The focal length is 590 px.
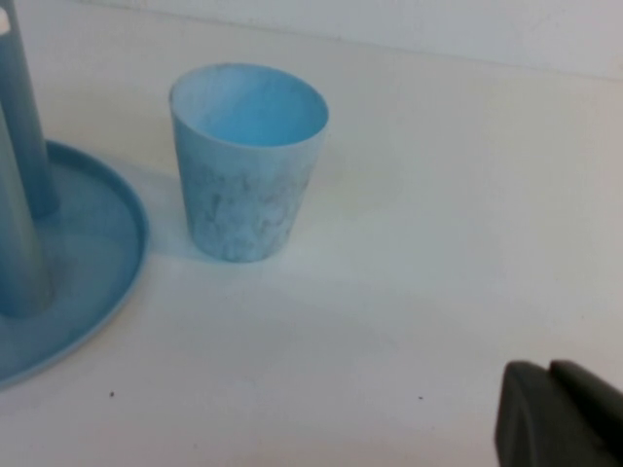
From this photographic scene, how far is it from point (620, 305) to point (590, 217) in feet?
0.27

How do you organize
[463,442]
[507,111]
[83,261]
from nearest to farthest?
[463,442] → [83,261] → [507,111]

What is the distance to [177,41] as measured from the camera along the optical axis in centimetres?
50.8

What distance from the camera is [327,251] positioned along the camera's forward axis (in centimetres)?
34.8

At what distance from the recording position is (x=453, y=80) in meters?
0.54

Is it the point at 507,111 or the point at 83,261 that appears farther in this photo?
the point at 507,111

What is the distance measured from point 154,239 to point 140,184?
0.05 metres

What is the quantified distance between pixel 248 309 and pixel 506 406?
203 millimetres

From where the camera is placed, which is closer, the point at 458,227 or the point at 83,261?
the point at 83,261

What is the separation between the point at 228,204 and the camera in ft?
0.95

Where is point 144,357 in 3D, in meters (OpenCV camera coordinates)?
(-0.076, 0.051, 0.274)

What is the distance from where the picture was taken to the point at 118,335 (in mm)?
280

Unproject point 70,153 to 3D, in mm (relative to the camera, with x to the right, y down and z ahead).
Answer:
(-145, -57, 361)

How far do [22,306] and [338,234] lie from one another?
0.18 meters

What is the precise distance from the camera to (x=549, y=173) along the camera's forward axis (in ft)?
1.48

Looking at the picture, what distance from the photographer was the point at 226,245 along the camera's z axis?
1.041 feet

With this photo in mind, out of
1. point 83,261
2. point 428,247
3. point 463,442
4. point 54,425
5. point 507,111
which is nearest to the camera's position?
point 54,425

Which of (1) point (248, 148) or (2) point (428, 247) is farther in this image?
(2) point (428, 247)

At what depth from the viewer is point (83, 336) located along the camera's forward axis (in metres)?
0.27

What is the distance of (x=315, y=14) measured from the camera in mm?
543

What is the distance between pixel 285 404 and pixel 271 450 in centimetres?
2.4

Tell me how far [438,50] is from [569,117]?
138 millimetres

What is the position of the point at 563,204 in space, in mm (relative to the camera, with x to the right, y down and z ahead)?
(180, -30, 424)
